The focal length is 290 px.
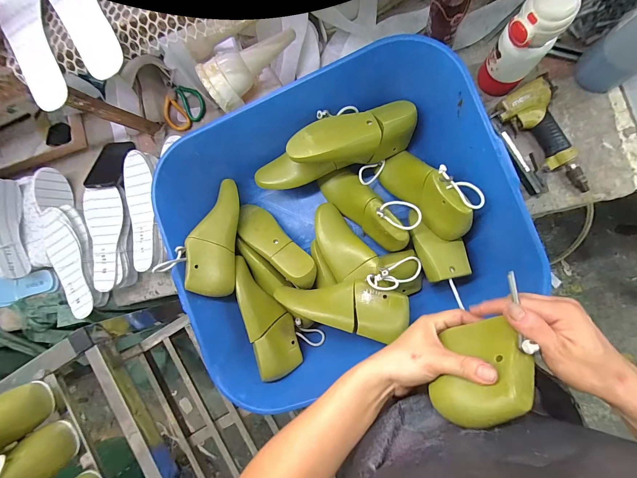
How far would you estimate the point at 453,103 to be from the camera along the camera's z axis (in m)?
0.481

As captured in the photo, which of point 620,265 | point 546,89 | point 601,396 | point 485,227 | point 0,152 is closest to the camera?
point 601,396

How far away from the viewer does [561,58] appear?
57.9 centimetres

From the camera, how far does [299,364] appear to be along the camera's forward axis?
1.849 feet

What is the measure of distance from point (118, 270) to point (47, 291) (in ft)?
0.941

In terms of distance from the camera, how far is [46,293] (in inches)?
30.49

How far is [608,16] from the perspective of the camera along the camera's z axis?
0.513 meters

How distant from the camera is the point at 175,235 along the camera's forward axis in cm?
56.0

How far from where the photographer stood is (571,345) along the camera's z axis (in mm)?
260

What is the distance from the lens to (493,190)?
18.35 inches

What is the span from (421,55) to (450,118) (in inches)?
4.39

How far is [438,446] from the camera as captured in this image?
26.9 centimetres

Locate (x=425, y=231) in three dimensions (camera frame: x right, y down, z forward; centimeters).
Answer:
(20.8, -1.5, 56.1)

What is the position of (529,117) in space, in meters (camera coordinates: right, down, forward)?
(0.405, -0.233, 0.556)

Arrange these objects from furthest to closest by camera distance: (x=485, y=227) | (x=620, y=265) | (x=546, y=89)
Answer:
(x=620, y=265)
(x=546, y=89)
(x=485, y=227)

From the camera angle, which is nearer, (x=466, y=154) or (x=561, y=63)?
(x=466, y=154)

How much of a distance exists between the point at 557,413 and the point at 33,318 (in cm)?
110.6

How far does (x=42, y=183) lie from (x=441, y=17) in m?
0.942

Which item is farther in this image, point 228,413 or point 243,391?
point 228,413

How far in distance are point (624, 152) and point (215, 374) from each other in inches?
34.42

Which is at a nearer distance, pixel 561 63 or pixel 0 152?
pixel 561 63

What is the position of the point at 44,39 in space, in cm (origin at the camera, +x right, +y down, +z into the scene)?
(-38.2, -27.8, 40.4)

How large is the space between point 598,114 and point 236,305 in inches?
31.23
